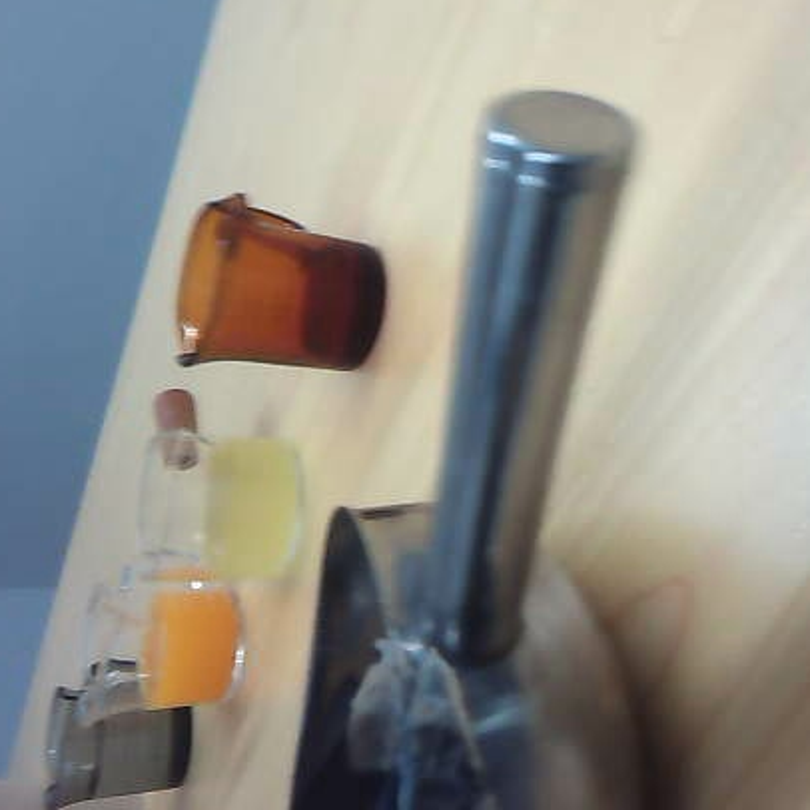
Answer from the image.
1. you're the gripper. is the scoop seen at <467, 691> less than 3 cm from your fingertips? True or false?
false
